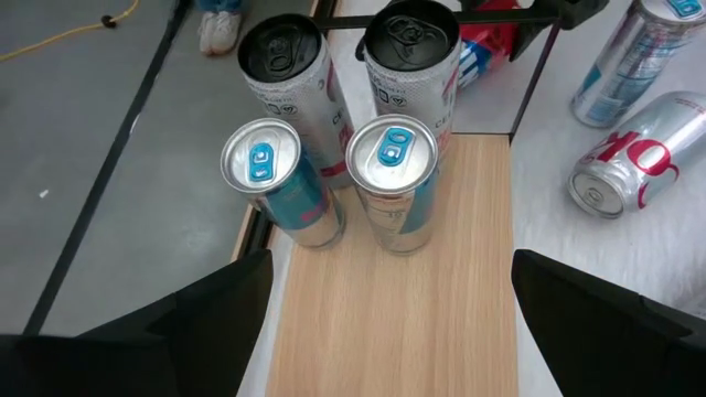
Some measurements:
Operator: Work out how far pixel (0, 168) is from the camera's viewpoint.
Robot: Somewhere near 168.1 centimeters.
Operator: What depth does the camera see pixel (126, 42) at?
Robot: About 189.2 centimeters from the camera.
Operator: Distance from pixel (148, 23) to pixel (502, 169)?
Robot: 224.0 centimeters or so.
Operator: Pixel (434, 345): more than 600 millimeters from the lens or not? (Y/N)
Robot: N.
